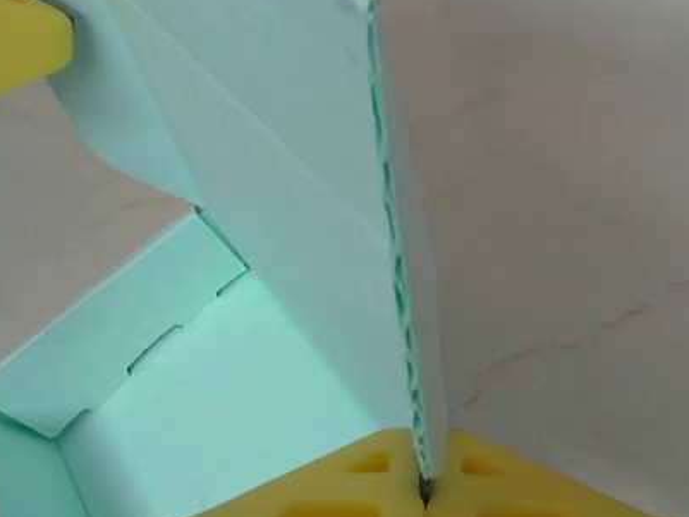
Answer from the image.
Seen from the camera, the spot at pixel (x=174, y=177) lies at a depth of 0.220 m.
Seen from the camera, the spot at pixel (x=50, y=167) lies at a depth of 0.351 m.
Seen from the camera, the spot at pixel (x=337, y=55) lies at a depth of 0.076 m.
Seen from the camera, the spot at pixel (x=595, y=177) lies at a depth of 0.255 m.
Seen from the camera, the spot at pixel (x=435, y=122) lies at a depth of 0.291 m.
